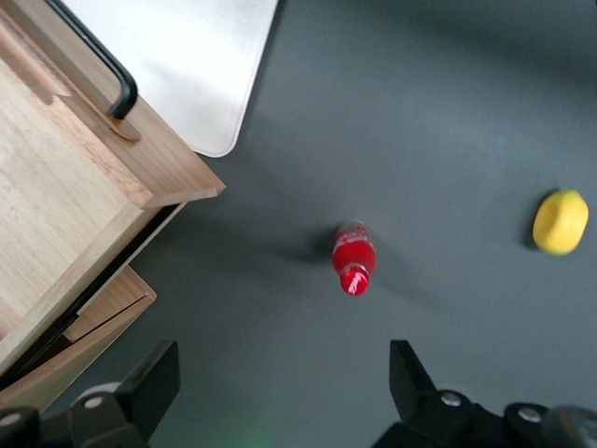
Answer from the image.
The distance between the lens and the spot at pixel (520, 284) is 20 in.
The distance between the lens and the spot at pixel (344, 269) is 14 in.
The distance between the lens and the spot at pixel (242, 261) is 22 in.
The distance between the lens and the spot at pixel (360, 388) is 23 in.
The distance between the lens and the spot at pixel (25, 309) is 16 in.
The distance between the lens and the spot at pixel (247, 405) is 24 in.
